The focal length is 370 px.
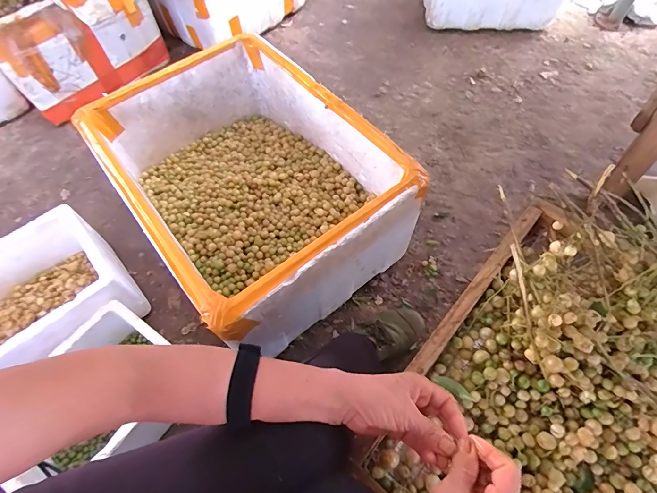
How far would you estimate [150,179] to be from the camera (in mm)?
845

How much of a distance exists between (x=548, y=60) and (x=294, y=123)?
889mm

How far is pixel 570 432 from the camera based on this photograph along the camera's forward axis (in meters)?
0.41

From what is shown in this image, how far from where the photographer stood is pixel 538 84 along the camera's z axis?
1.15 meters

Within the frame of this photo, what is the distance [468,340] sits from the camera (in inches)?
18.37

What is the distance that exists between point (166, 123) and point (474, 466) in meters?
0.86

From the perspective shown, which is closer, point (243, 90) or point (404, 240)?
point (404, 240)

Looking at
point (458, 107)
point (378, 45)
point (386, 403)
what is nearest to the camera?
point (386, 403)

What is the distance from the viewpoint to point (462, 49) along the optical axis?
48.25 inches

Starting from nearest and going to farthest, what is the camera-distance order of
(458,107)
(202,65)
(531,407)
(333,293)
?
1. (531,407)
2. (333,293)
3. (202,65)
4. (458,107)

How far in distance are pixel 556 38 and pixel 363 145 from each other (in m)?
0.98

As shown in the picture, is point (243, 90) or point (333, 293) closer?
point (333, 293)

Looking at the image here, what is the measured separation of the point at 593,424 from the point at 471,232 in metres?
0.54

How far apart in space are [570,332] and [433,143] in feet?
2.49

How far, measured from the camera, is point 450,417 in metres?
0.37

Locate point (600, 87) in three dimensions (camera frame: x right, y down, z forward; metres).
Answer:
(0.819, -0.478, 1.117)

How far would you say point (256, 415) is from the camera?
13.46 inches

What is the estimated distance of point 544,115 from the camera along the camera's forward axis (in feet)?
3.52

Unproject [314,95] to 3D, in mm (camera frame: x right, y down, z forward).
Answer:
(-28, -298, 733)

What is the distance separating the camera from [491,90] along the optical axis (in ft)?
3.74

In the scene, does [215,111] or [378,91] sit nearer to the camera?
[215,111]

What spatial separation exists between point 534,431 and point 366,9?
4.627 ft

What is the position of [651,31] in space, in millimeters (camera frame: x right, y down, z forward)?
(1049, -699, 1207)
